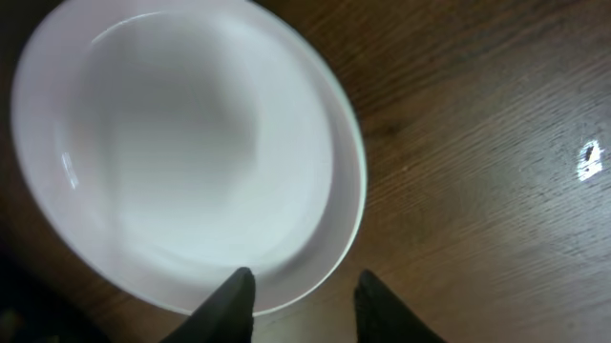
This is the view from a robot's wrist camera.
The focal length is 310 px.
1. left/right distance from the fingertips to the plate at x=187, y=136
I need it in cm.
7.1 left
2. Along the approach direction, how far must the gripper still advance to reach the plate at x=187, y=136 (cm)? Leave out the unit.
10.9
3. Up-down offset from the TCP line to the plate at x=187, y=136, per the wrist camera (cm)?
1.1 up
